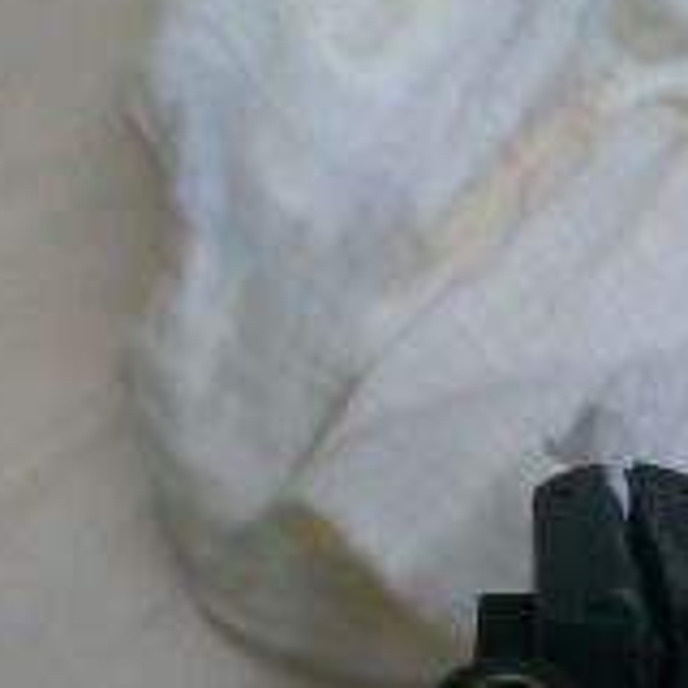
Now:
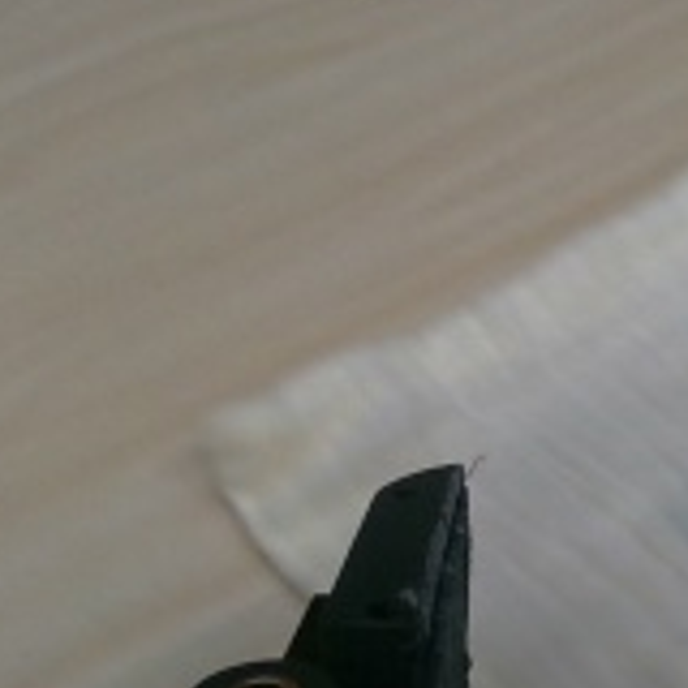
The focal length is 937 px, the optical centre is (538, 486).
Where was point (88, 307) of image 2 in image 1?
out of view
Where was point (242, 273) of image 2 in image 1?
out of view
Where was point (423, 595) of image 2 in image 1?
on the gripper
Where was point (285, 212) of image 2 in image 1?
out of view
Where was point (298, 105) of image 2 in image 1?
out of view
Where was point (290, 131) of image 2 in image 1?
out of view
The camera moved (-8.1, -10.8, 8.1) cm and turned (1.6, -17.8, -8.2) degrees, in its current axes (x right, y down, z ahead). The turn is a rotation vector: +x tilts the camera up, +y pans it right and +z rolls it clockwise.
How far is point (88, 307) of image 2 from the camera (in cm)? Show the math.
Match in image 1: out of view, so can't triangulate
Depth: about 18.8 cm
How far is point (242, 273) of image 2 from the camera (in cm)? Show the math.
Match in image 1: out of view, so can't triangulate
Depth: about 19.4 cm
